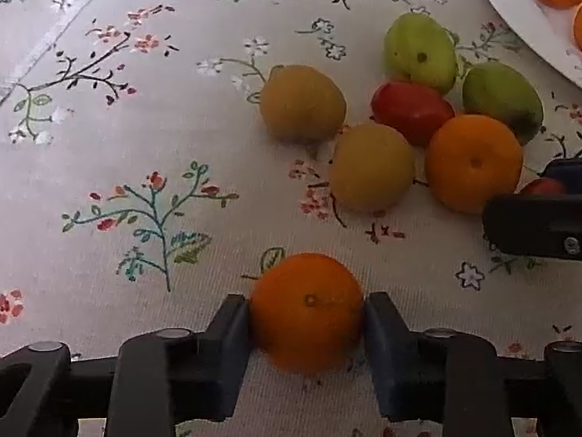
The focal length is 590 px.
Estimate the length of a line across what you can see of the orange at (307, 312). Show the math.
Physical size ≈ 3.2 cm
Edge pixels: (298, 253), (317, 375)
Apparent size = √((317 - 298)² + (375 - 253)²) = 123 px
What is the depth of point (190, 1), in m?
0.257
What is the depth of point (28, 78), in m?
0.228
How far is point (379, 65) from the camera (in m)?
0.241
